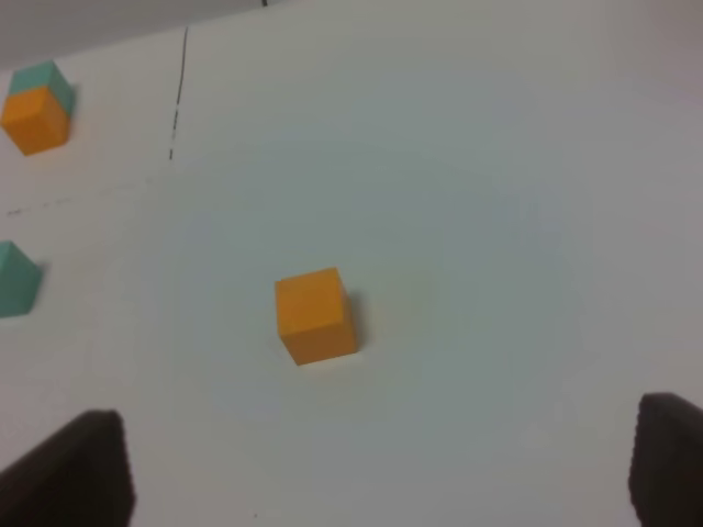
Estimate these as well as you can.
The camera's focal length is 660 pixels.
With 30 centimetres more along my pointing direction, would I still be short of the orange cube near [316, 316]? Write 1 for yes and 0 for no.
0
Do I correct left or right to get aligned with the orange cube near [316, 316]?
left
